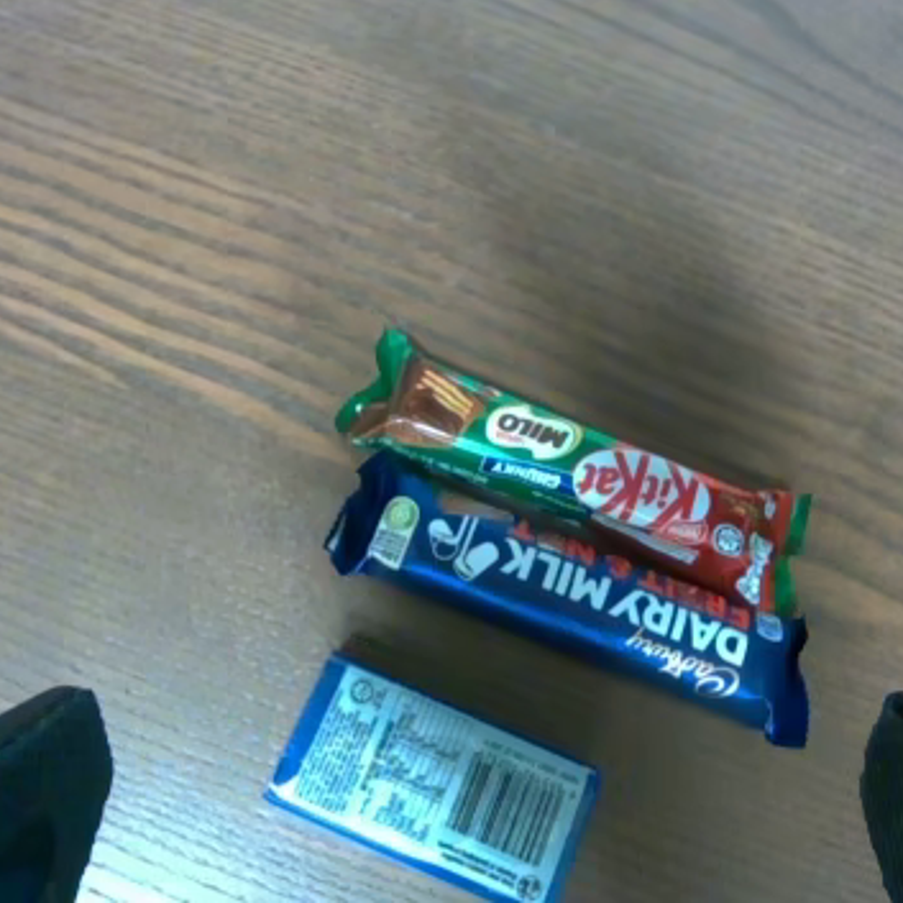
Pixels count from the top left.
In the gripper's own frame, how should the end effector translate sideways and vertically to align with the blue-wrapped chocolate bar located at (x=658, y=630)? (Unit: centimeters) Right: 5.0 centimeters and down: 7.5 centimeters
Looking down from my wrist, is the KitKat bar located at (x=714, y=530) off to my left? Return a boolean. False
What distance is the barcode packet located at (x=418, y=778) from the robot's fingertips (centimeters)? 12.1 centimeters
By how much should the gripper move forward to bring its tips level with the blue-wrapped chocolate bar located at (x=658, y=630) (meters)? 0.112 meters
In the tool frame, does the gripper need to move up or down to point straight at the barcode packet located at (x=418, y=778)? Down
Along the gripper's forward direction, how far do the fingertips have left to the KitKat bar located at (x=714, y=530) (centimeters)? 13.1 centimeters
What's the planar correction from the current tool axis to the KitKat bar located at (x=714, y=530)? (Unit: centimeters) Right: 6.7 centimeters and down: 5.5 centimeters
